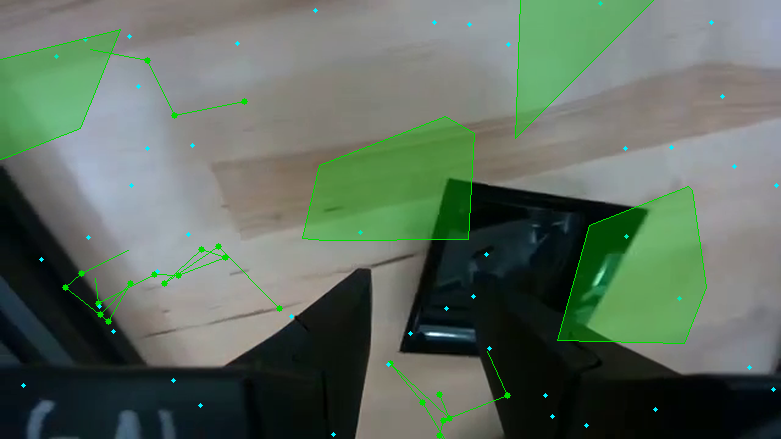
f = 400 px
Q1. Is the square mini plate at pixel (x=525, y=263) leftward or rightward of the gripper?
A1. right

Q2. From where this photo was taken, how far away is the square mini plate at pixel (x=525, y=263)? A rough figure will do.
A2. 13 cm

